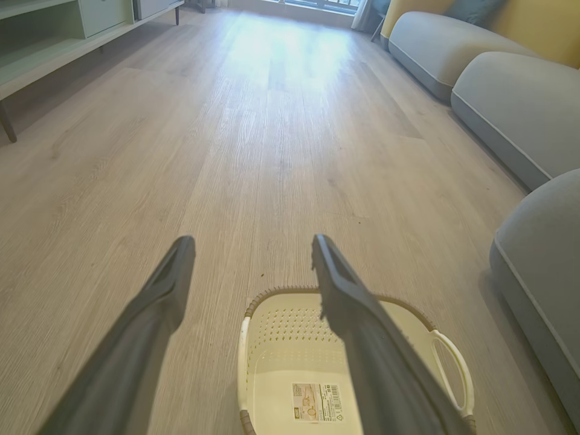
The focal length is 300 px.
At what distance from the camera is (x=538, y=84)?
1.175 meters

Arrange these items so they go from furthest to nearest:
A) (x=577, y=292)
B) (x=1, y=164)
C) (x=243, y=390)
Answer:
(x=1, y=164), (x=577, y=292), (x=243, y=390)

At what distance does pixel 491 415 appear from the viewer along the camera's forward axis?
1.807 feet

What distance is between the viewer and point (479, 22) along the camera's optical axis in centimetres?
216.3

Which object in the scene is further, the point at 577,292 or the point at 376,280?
the point at 376,280

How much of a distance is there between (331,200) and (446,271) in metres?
0.358

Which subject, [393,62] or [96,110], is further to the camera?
[393,62]

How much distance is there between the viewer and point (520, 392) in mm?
594

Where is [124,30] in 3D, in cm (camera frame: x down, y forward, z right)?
(-90.8, 130.2, -80.1)

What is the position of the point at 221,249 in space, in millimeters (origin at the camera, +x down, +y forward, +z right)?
(76, 701, -168)

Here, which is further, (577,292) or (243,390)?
(577,292)

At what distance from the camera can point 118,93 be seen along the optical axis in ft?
3.949

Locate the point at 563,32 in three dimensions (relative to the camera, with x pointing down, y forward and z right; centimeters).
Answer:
(-102.9, 164.9, 152.5)

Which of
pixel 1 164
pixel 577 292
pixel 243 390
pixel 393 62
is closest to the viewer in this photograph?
pixel 243 390

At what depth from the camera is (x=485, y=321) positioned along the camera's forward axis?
2.307 ft

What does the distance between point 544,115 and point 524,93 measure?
0.502 feet

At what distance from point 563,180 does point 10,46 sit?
1.665m

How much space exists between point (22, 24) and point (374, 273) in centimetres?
158.4

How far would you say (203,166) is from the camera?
92.8 centimetres

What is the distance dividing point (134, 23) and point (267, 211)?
4.462 feet

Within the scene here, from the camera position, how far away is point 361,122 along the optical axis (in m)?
1.422

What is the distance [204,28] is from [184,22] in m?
0.228

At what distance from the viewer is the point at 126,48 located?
1653 millimetres
